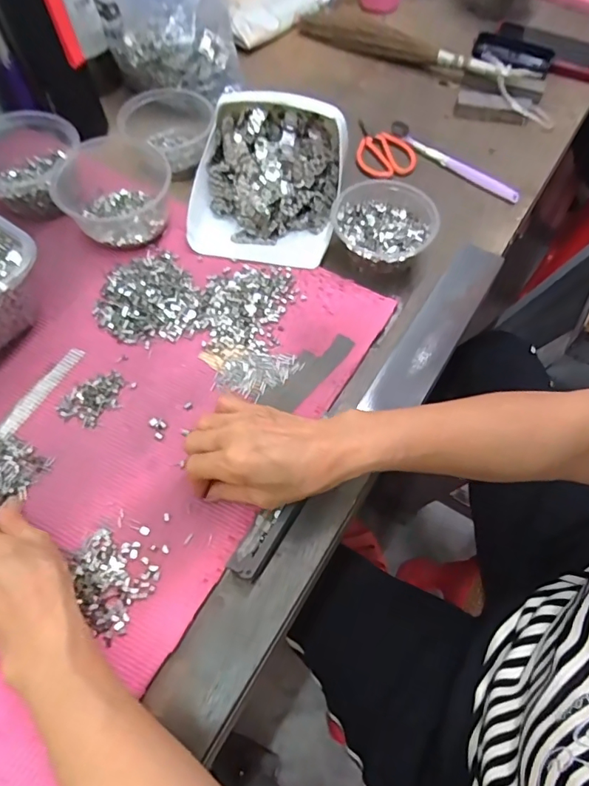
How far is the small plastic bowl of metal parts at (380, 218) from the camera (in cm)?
49.6
